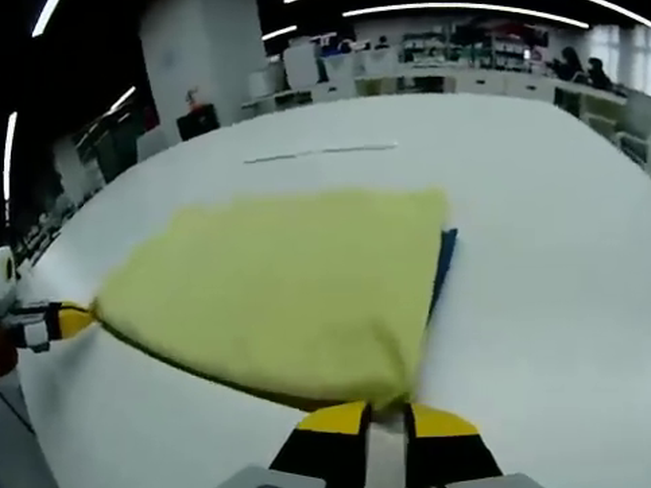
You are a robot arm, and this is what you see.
Query: Determine whether point (378, 312) or point (157, 345) is closer to the camera.
Result: point (378, 312)
Query: Give the 3D distance separating point (516, 302) and point (515, 50).
Result: 231.2 in
Query: Hey, which is nearer the camera, point (516, 302) or point (390, 112)?
Result: point (516, 302)
Query: How far does point (515, 50) lie from the point of view of this shot?
Result: 136.8 in
Query: Tell me which of point (364, 401) and point (423, 252) is more distant from the lens.
Result: point (423, 252)
Query: If you measured straight from point (378, 312) to point (364, 401) with a ruler, what would you get?
Result: 2.1 in
